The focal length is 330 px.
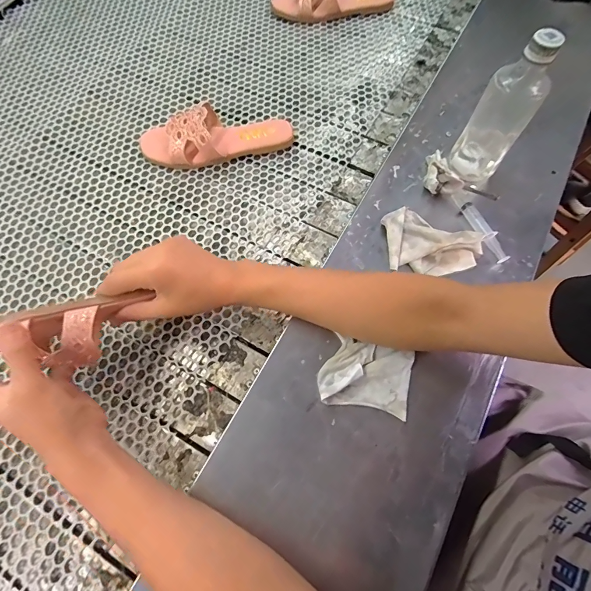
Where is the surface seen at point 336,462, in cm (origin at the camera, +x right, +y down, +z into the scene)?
(4.4, 17.8, 35.5)

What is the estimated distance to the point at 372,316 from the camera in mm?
356

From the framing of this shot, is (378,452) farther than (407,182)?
No

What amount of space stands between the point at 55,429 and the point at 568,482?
562 millimetres

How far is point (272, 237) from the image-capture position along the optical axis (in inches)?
19.33

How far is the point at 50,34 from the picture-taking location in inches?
26.38

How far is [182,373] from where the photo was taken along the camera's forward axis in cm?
41.6

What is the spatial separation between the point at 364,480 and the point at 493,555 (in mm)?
214

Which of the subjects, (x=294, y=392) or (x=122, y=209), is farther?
(x=122, y=209)

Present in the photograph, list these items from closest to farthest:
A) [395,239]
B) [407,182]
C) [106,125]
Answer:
[395,239]
[407,182]
[106,125]

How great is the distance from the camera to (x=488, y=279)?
42.1 cm

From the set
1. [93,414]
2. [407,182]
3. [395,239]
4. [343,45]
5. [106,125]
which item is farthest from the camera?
[343,45]

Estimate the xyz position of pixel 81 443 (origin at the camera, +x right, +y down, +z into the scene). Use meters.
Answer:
(-0.192, 0.132, 0.299)

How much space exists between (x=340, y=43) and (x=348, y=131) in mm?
223

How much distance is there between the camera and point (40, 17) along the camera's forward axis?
0.684 metres

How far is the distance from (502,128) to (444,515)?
464 millimetres

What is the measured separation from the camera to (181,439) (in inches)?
15.40

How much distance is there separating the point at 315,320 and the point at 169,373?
196mm

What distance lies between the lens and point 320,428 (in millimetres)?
367

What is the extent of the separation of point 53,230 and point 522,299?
59.8 cm

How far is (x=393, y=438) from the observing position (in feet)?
1.184

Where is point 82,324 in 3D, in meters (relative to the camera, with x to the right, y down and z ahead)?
(-0.208, 0.028, 0.324)

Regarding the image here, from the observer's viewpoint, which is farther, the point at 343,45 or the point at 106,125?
the point at 343,45
